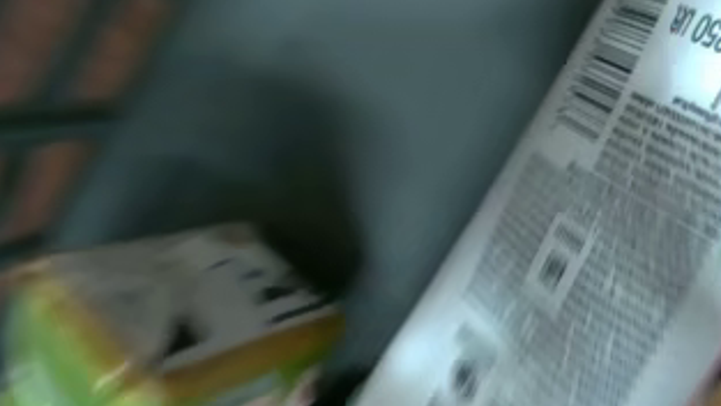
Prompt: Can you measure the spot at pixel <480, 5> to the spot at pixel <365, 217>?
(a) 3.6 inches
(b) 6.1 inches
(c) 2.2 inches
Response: (c) 2.2 inches

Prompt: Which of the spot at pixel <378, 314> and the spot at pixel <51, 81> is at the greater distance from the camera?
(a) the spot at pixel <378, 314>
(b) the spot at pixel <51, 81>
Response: (a) the spot at pixel <378, 314>

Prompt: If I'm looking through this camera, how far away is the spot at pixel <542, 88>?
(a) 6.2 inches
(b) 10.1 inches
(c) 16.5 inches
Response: (a) 6.2 inches

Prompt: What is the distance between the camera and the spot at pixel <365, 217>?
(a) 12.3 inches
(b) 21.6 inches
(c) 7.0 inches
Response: (c) 7.0 inches

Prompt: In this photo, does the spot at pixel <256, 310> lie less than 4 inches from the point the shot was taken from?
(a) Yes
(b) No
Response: (b) No

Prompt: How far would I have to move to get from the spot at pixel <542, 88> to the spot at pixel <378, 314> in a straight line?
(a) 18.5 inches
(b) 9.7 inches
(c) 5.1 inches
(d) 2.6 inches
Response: (d) 2.6 inches

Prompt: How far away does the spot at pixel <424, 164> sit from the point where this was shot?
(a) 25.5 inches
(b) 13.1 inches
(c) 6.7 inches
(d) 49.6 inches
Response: (c) 6.7 inches

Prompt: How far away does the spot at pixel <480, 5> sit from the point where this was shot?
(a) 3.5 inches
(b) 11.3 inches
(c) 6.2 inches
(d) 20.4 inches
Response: (c) 6.2 inches

